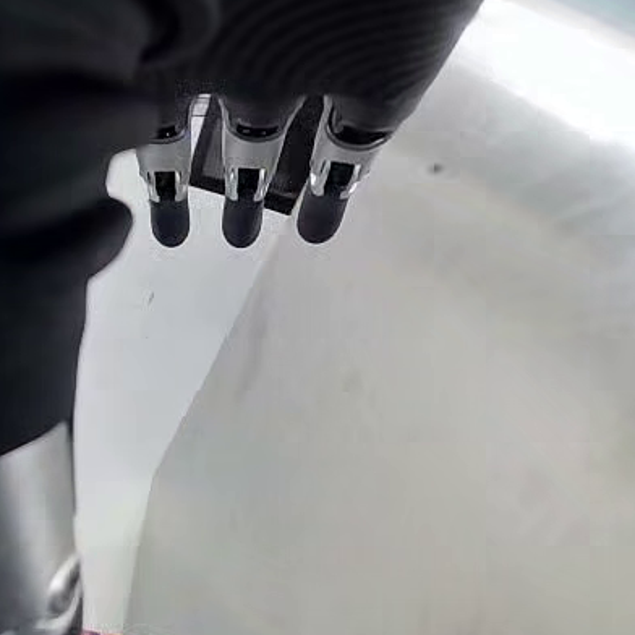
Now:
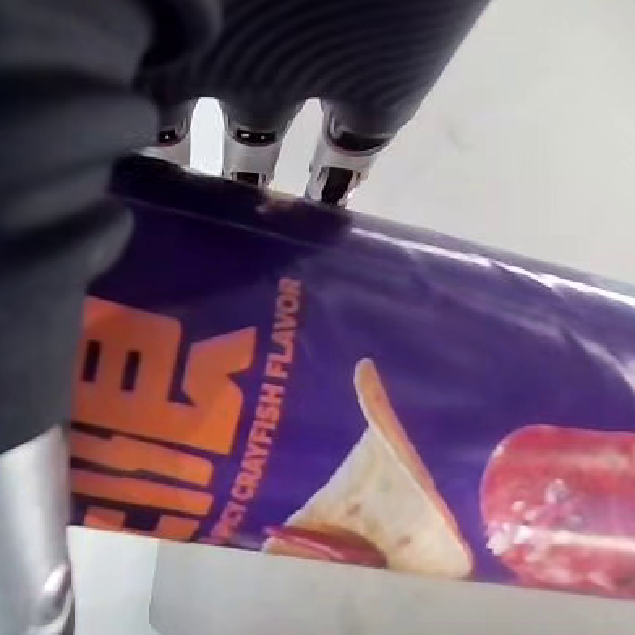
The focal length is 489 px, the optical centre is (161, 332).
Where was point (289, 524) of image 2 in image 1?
out of view
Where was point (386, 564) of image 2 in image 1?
out of view
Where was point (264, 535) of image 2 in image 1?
out of view
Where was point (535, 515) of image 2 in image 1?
out of view
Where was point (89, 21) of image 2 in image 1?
on the gripper
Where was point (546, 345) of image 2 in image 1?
out of view
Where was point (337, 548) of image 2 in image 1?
out of view
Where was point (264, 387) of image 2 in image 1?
out of view
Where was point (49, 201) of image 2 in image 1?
on the gripper
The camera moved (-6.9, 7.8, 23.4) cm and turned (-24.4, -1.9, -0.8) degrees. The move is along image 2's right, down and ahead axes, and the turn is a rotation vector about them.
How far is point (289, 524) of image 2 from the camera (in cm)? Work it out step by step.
Match in image 1: out of view, so can't triangulate
Depth by eye ≈ 9.3 cm
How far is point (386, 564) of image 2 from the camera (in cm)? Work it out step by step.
Match in image 1: out of view, so can't triangulate
Depth by eye ≈ 9.8 cm
